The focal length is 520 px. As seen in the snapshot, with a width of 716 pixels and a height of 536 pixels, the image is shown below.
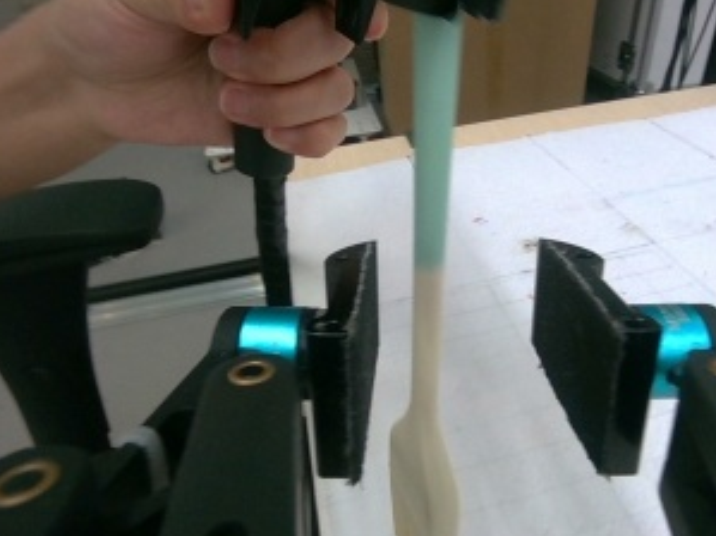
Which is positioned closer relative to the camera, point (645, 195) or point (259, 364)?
point (259, 364)

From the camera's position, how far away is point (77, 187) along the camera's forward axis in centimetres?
40.7

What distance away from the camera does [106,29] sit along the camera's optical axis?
7.40 inches

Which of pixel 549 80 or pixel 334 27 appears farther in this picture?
pixel 549 80

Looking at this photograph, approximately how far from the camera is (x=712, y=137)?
1.504 ft

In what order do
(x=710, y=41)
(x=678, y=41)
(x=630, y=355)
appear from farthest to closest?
(x=710, y=41) → (x=678, y=41) → (x=630, y=355)

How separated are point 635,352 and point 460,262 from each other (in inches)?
11.11

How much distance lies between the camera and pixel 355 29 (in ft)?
0.570

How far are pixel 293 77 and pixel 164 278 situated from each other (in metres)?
1.373

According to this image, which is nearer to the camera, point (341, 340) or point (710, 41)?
point (341, 340)

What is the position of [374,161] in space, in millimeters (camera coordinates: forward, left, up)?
(507, -17, 104)

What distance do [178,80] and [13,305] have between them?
0.859ft

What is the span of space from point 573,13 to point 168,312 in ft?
5.197

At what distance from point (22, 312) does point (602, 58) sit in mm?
2238

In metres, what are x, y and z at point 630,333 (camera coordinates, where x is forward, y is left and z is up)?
(0.072, -0.039, -0.010)

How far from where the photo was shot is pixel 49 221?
36.9 centimetres

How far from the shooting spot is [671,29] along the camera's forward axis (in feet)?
5.521

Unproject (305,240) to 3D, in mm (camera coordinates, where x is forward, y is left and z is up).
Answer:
(398, 39, 21)

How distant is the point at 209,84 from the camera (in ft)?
0.715

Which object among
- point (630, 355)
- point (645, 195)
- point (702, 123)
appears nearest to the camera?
point (630, 355)

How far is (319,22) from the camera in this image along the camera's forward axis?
7.10 inches

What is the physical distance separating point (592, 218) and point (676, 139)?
172 millimetres

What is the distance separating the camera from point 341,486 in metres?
0.233
